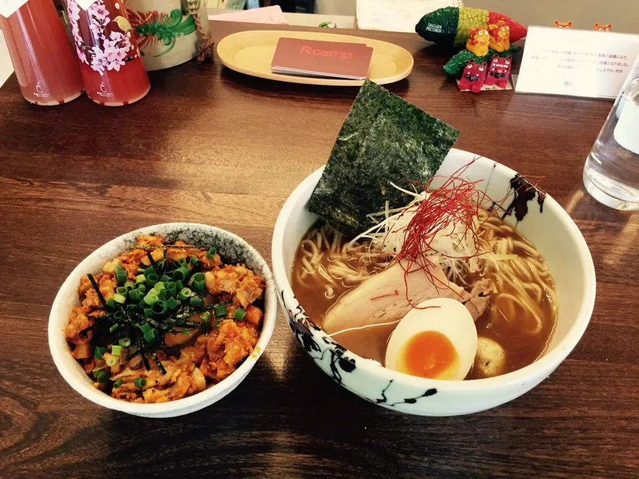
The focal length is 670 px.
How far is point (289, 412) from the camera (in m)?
0.40
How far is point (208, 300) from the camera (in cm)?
40.9
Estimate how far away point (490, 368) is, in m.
0.39
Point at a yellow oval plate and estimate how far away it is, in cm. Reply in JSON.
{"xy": [266, 42], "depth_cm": 73.8}
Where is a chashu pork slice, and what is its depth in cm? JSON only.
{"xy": [389, 297], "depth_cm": 41.3}
